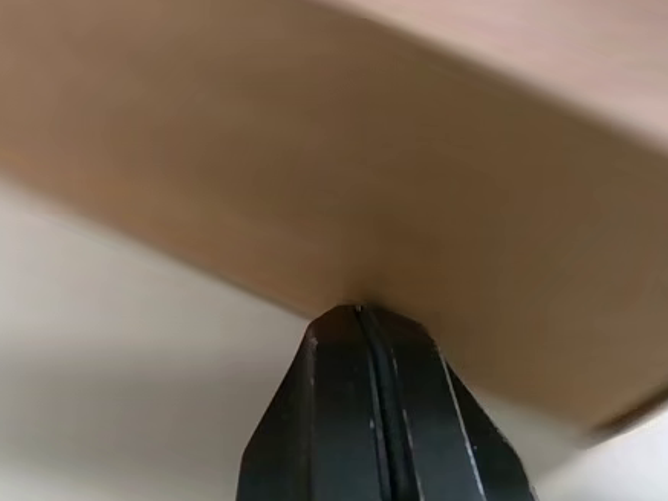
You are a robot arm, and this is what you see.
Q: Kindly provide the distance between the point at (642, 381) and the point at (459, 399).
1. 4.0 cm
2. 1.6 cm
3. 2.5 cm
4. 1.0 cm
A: 1. 4.0 cm
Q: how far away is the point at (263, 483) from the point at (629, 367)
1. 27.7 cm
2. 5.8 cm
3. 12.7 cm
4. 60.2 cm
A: 2. 5.8 cm
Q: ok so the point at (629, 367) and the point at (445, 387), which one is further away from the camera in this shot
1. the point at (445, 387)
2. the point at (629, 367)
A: 2. the point at (629, 367)
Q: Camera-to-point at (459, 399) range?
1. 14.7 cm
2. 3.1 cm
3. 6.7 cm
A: 3. 6.7 cm
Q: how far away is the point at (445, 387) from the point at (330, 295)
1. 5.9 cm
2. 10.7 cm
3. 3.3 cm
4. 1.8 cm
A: 3. 3.3 cm
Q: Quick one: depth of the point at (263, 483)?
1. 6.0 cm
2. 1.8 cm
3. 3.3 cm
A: 1. 6.0 cm
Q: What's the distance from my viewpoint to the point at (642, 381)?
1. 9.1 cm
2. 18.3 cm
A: 1. 9.1 cm
